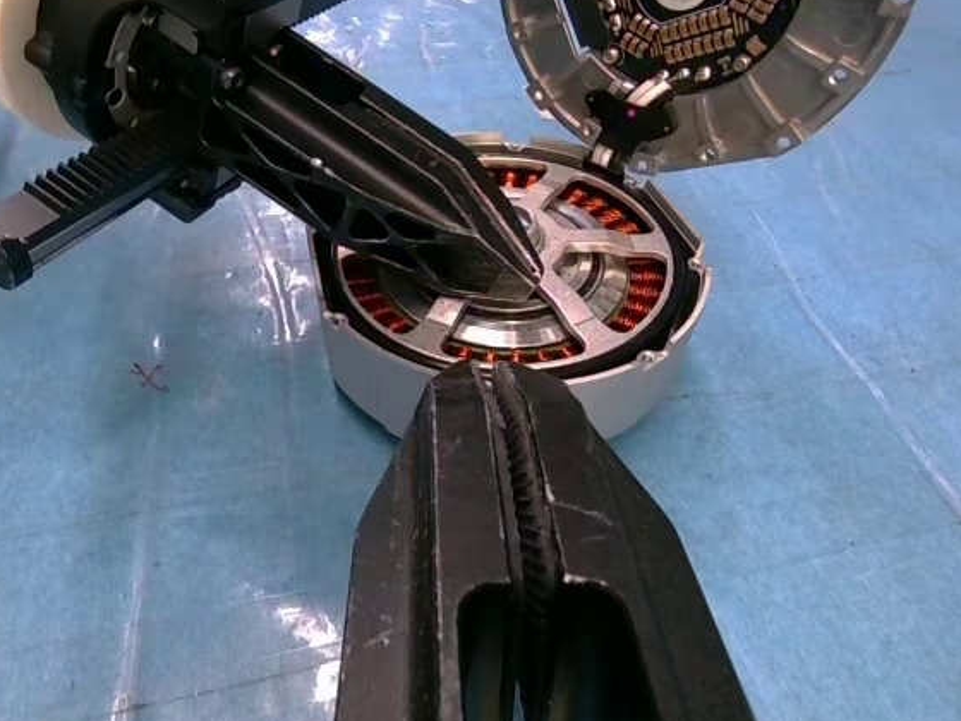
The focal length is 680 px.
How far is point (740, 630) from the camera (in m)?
0.129
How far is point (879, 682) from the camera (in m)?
0.123
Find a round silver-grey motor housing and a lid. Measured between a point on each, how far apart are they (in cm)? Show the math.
Round silver-grey motor housing: at (610, 320), depth ≈ 14.4 cm
Lid: at (750, 18), depth ≈ 14.5 cm
Offset across the image ≈ 7.2 cm
Depth offset = 14.5 − 14.4 = 0.1 cm
Straight-line distance = √(offset across the image² + depth offset²) = √(7.2² + 0.1²) = 7.2 cm
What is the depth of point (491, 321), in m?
0.142
